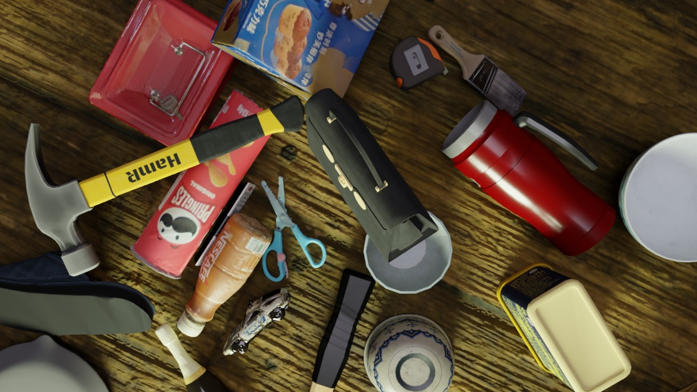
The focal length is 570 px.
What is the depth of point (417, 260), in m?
0.69
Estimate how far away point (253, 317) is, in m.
0.71
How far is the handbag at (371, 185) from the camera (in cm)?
60.6
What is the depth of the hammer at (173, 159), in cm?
64.5
